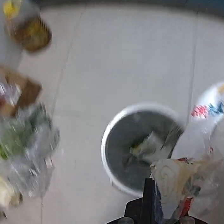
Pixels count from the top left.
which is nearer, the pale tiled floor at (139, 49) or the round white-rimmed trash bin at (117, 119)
the round white-rimmed trash bin
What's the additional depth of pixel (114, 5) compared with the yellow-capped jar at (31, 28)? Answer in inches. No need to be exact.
about 5 inches
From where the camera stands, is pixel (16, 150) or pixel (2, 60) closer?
pixel (16, 150)
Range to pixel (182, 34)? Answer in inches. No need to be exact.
about 32 inches
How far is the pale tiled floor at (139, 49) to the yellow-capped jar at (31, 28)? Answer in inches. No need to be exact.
about 20 inches
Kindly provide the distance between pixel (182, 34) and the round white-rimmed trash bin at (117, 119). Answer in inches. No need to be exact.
about 22 inches
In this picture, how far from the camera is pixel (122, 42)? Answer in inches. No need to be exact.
about 34 inches
